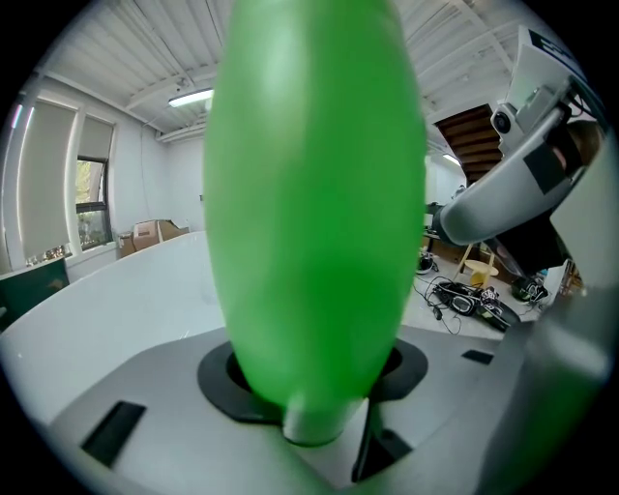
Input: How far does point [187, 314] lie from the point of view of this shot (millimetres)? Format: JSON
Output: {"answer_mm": 595}
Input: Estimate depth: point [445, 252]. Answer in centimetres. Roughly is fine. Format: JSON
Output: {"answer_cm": 189}
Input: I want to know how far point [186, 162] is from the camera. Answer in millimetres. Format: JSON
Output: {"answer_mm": 2420}
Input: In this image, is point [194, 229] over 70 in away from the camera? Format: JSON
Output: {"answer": true}
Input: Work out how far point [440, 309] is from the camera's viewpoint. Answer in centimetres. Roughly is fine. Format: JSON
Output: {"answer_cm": 84}
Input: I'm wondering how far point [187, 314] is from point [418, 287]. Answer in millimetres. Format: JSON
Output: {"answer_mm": 1798}
